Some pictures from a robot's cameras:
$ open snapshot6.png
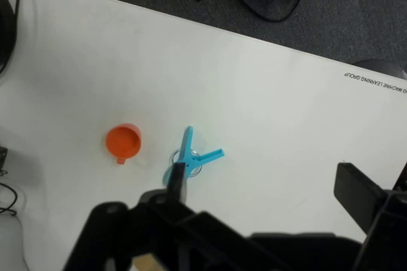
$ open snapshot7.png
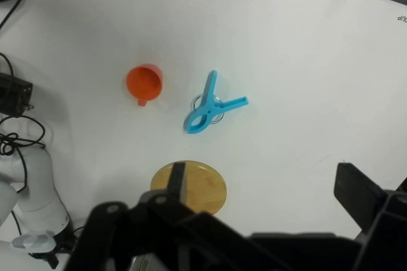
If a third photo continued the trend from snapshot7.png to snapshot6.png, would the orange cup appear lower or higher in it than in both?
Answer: Lower
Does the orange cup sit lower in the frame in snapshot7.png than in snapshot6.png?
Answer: No
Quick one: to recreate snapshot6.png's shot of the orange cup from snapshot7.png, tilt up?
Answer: Yes
